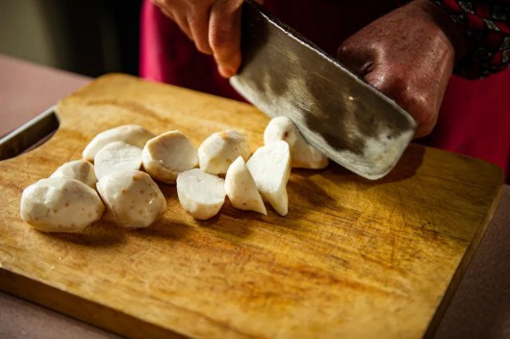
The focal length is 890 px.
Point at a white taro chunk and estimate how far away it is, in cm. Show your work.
Pixel: (61, 205)
Endpoints: (21, 203), (104, 206)
Size in the image = sqrt((104 - 21)**2 + (206 - 203)**2) = 83 px
Real size ~ 6.2 cm
Depth = focal length * real size / size in the image = 890 * 6.2 / 83 = 66.5 cm
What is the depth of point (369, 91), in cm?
66.9
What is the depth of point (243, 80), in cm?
80.5
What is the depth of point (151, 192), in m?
0.69
